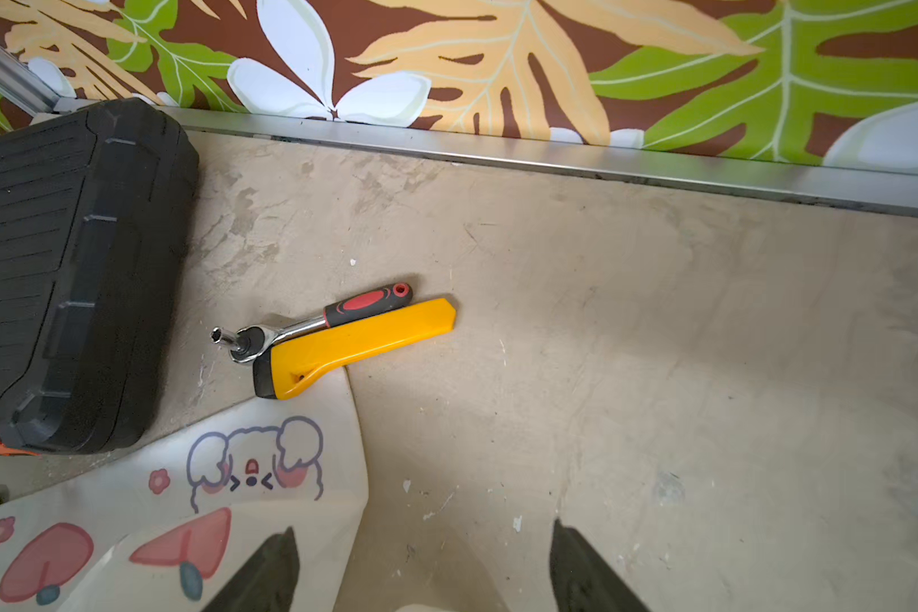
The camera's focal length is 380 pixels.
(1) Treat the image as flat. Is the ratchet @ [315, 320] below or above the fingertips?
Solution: Above
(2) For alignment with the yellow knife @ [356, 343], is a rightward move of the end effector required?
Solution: Nope
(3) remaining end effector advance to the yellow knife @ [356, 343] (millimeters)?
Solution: 179 mm
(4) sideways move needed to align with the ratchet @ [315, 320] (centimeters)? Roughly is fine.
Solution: Left 8 cm
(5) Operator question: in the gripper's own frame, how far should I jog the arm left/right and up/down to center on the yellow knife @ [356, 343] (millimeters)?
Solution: Left 47 mm; down 36 mm
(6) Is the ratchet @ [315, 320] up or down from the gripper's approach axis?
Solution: Down
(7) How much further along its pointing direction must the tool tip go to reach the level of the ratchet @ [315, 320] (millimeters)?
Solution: 200 mm
